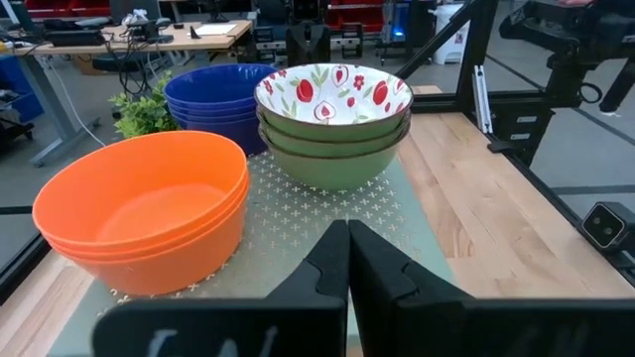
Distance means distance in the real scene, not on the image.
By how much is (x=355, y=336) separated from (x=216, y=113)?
0.210 m

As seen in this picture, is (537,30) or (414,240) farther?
(537,30)

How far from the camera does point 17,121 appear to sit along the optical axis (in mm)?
2863

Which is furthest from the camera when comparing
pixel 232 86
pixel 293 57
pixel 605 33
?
pixel 605 33

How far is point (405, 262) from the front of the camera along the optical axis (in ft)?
0.241

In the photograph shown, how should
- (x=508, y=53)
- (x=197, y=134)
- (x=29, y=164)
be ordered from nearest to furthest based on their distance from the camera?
(x=197, y=134), (x=29, y=164), (x=508, y=53)

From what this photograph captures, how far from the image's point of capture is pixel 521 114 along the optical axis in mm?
769

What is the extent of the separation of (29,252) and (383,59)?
430.1 cm

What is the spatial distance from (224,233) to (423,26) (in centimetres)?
433.6

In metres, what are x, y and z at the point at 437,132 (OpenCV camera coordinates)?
(0.249, -0.106, 0.685)

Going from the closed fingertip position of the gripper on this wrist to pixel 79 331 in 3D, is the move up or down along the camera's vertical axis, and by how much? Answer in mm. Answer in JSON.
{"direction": "down", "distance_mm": 64}

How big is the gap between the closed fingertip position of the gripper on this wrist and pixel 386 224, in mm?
133

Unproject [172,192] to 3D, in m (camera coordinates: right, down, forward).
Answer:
(-0.116, 0.009, 0.250)

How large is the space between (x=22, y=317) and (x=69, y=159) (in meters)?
2.772

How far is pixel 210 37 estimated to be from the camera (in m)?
1.945

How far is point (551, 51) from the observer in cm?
76.0

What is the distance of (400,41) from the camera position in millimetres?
4141

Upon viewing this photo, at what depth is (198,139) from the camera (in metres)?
0.243

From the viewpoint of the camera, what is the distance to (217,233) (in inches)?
7.08

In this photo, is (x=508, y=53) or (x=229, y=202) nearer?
(x=229, y=202)

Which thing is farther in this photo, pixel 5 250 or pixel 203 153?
pixel 5 250

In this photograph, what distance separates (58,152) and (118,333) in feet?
10.953

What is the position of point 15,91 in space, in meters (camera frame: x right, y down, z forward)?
(-2.931, -0.867, 3.059)

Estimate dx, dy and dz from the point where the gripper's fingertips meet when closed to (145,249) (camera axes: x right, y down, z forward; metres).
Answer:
(-0.095, 0.014, 0.046)

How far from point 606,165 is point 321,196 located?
8.458 feet

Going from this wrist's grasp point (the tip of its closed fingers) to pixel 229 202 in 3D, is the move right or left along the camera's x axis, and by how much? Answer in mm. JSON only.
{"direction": "left", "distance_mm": 61}

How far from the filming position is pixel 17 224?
1890 mm
